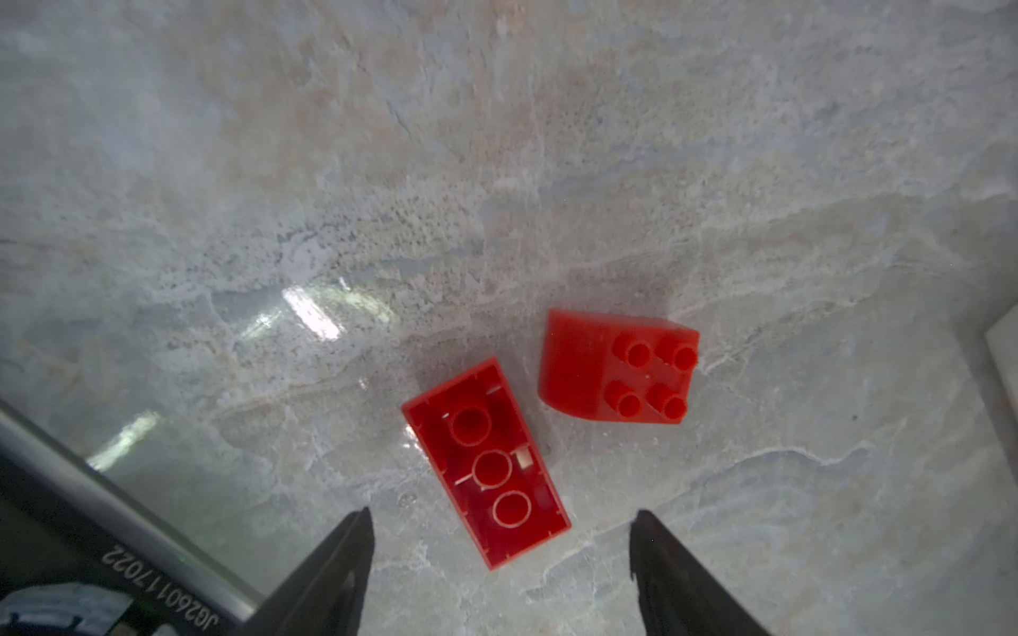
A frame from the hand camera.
For a two-finger grasp, how wide is the red lego at 464,418 (mm)? Use a full sentence. -> To fit around the red lego at 464,418, the fingers should spread 32 mm.
What's the camera depth reading for the red lego at 464,418 (mm)? Use a full sentence. -> The red lego at 464,418 lies at roughly 113 mm from the camera.
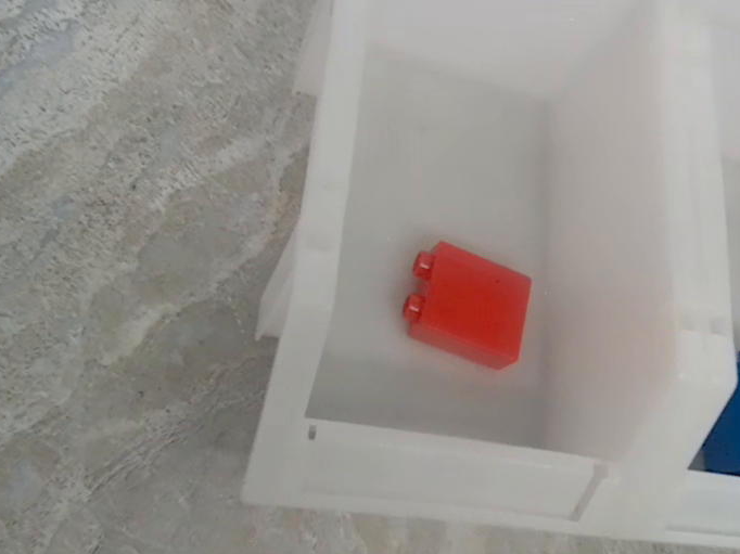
What's the camera depth reading for the red lego at 468,311 (mm)? Use a full sentence. -> The red lego at 468,311 lies at roughly 259 mm from the camera.
